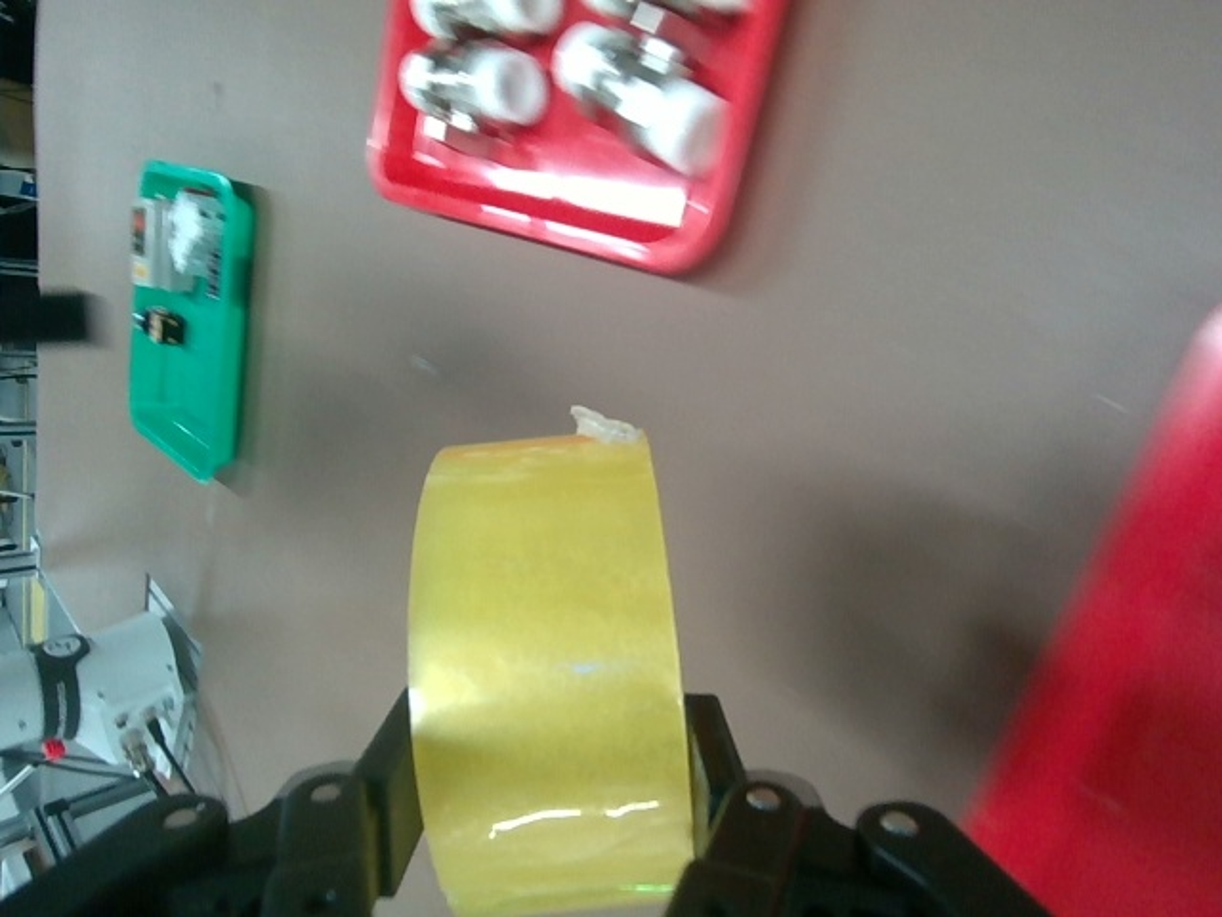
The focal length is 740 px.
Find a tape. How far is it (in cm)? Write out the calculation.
Pixel: (548, 734)
Edge pixels: (409, 689), (676, 663)
Size in the image = √((676 - 409)² + (689 - 663)²) = 268 px
Actual size ≈ 5.0 cm
Depth = focal length × actual size / size in the image = 740 × 5.0 / 268 = 13.8 cm
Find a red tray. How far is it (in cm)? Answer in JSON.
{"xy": [579, 191], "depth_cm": 46.9}
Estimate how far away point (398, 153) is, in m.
0.562
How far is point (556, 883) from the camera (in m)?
0.136
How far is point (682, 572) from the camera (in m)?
0.438
